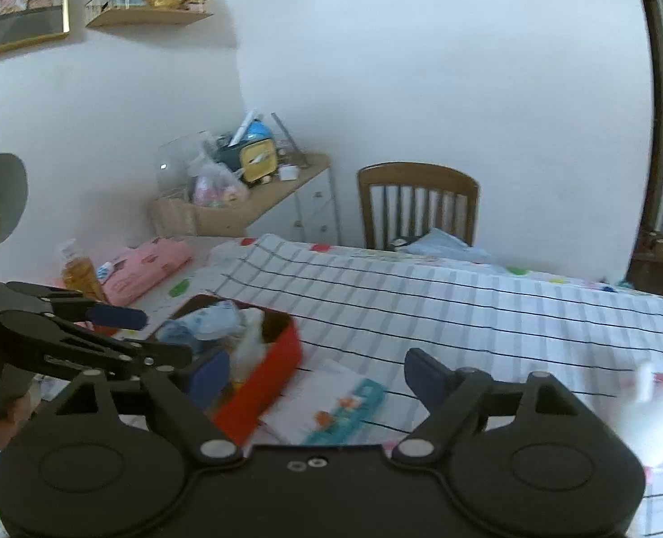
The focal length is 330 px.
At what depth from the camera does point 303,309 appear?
519 mm

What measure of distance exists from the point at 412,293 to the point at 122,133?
2.863 ft

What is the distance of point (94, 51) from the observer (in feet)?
1.946

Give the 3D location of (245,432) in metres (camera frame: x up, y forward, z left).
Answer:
(-0.175, 0.321, 0.091)

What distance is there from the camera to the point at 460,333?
429mm

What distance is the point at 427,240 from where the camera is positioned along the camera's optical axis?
1.069m

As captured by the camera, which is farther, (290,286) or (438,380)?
(290,286)

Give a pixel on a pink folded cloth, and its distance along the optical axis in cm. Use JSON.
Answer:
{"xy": [145, 269], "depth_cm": 67.4}

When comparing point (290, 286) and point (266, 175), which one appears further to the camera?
point (266, 175)

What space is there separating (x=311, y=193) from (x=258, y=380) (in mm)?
888

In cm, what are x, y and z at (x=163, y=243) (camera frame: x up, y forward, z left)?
(6.3, 74.9, 41.3)

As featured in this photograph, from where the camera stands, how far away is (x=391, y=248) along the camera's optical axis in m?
1.186

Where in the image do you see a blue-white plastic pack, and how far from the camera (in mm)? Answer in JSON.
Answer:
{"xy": [208, 322], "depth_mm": 367}

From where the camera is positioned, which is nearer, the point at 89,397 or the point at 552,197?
the point at 89,397

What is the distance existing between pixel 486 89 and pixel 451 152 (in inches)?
10.46

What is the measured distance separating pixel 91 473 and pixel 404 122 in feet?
4.014

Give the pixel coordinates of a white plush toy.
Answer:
[649, 422]

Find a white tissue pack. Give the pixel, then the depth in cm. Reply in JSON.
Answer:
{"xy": [325, 404], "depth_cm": 33.4}

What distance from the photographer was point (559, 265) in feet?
3.626

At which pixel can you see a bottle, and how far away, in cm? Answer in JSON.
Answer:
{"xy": [80, 274], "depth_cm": 44.3}

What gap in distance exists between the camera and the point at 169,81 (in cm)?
87.7

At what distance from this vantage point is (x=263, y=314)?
0.431 meters

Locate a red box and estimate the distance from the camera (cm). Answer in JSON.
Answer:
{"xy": [276, 367], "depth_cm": 37.0}
